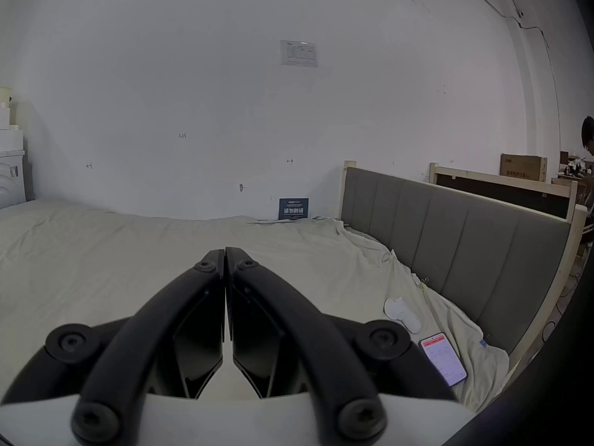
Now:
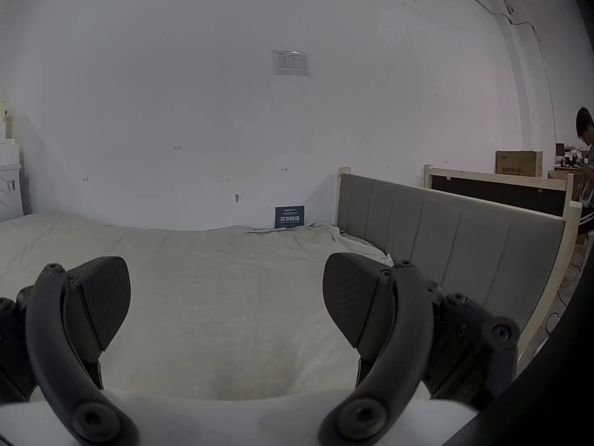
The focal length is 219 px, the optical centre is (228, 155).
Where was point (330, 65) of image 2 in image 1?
[338, 57]
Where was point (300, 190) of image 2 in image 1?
[305, 182]
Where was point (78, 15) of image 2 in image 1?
[84, 2]
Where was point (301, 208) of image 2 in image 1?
[306, 200]
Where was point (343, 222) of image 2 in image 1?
[347, 215]
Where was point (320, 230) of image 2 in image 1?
[324, 223]
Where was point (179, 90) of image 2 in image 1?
[185, 78]
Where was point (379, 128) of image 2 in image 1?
[386, 124]
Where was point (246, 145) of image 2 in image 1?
[252, 135]
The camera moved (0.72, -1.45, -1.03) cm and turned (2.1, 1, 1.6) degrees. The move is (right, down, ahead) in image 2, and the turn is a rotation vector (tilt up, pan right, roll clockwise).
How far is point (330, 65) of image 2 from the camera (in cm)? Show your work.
Match in image 1: (338, 57)
Lens distortion: too large to triangulate
Depth by eye ≈ 121.5 cm
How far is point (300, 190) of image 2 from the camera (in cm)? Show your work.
Match in image 1: (305, 182)
Lens distortion: small
Without the rotation = (305, 182) rotated by (-2.1, -1, -1.6) degrees = (302, 188)
Parallax in x = 302 − 300 = 2 px, too small to triangulate
Depth by eye ≈ 123.2 cm
